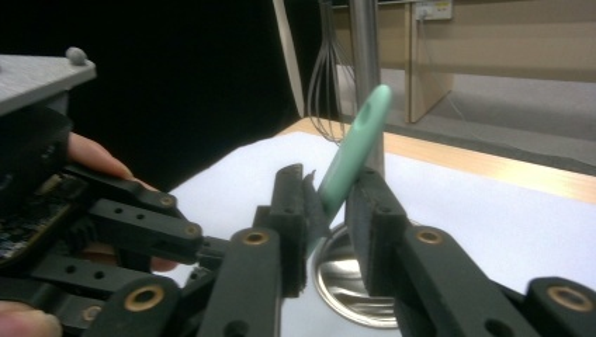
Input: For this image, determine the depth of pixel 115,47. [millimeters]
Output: 581
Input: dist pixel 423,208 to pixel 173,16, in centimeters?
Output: 62.0
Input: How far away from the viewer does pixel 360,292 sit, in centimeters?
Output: 29.2
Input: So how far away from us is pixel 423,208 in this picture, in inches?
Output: 14.8
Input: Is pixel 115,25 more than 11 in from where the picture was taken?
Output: Yes
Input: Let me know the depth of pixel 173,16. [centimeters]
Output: 64.3
